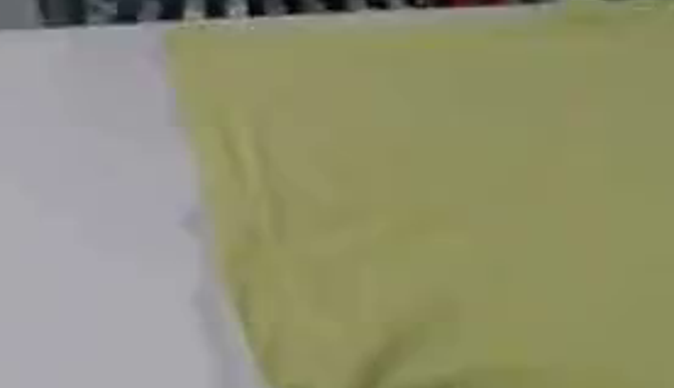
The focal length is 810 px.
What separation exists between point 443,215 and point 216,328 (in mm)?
115

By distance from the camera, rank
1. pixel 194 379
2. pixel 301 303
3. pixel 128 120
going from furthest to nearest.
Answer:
1. pixel 128 120
2. pixel 301 303
3. pixel 194 379

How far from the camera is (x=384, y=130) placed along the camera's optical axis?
418 mm

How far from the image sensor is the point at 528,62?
20.36 inches

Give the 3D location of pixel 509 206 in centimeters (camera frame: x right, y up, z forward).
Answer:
(7.4, -0.6, 35.0)

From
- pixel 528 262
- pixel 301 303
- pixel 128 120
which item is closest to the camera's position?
pixel 301 303

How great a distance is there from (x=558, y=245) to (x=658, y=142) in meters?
0.127

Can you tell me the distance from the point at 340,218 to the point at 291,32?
249 millimetres

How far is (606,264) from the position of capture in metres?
0.310

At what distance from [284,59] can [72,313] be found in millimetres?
267

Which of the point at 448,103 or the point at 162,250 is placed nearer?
the point at 162,250

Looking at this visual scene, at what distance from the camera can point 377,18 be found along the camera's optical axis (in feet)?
1.942

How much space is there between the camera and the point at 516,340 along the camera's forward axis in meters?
0.266

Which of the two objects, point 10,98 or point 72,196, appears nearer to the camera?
point 72,196

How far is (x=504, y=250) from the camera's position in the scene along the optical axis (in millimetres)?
317

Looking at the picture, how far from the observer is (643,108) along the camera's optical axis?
17.98 inches

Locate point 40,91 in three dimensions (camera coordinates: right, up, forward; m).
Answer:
(-0.169, 0.058, 0.461)

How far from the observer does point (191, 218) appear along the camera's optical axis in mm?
336

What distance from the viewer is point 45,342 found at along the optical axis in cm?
26.1

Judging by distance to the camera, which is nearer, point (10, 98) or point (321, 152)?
point (321, 152)

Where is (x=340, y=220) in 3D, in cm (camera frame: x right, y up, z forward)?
(0.1, -1.1, 33.0)

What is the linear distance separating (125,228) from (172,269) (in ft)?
0.127

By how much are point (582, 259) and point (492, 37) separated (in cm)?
28.0
